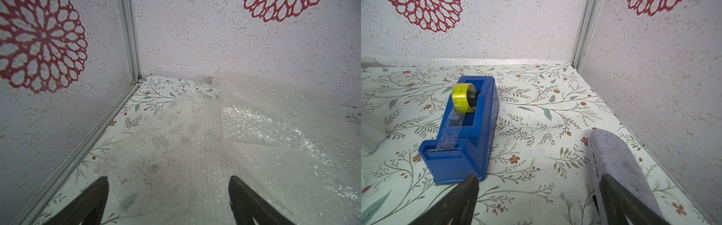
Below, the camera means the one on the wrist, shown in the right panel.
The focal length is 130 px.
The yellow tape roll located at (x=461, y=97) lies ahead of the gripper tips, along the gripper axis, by 9.7cm.
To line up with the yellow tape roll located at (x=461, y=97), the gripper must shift left.
